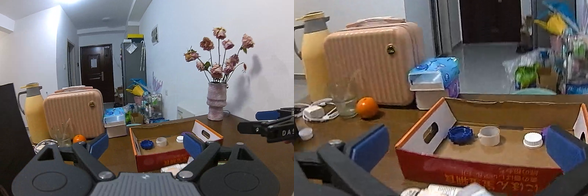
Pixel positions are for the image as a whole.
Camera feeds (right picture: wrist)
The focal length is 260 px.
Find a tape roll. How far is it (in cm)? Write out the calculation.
Pixel: (489, 135)
Opposite edges: (477, 136), (499, 136)
Size in pixels = 499 - 477 = 22 px
True size ~ 4.5 cm
Depth = focal length * true size / size in pixels = 260 * 4.5 / 22 = 53.2 cm
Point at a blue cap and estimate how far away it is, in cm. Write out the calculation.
Pixel: (459, 134)
Opposite edges: (447, 135), (473, 135)
Size in pixels = 473 - 447 = 26 px
True size ~ 5.5 cm
Depth = focal length * true size / size in pixels = 260 * 5.5 / 26 = 55.0 cm
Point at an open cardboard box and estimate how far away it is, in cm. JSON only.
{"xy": [478, 169], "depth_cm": 37.1}
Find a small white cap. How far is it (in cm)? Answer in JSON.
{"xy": [306, 133], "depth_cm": 56.2}
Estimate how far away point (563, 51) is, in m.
2.33
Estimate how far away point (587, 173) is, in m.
0.07
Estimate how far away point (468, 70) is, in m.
3.63
